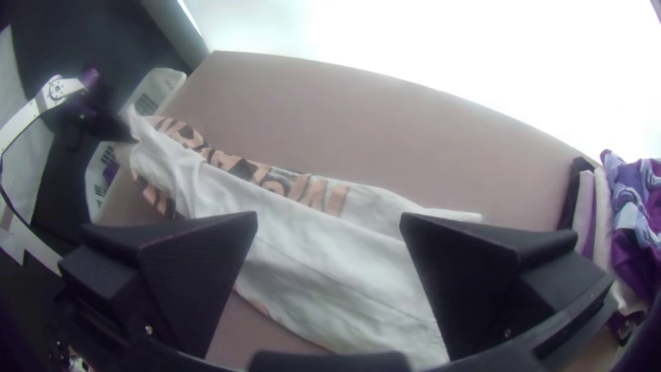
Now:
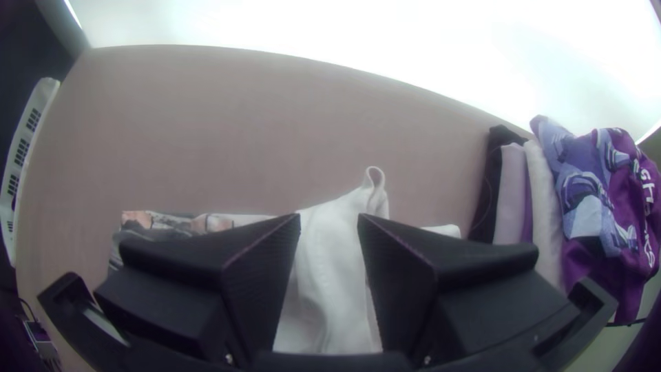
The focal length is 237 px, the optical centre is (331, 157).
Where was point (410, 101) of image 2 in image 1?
[521, 134]
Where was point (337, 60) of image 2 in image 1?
[470, 97]
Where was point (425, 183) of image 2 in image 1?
[528, 194]
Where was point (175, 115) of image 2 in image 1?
[345, 122]
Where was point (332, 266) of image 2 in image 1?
hidden
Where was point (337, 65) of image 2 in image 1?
[471, 101]
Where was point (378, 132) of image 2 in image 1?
[500, 155]
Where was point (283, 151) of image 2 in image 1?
[438, 161]
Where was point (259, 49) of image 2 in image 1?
[411, 81]
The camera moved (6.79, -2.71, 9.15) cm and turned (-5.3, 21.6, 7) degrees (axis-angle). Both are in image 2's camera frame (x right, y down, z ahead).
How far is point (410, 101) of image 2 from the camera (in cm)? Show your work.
Same point in image 1: (521, 134)
Lens distortion: too large to triangulate
Depth ≈ 25.1 cm
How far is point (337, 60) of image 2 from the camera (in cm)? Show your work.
Same point in image 1: (470, 97)
Lens distortion: too large to triangulate
Depth ≈ 26.9 cm
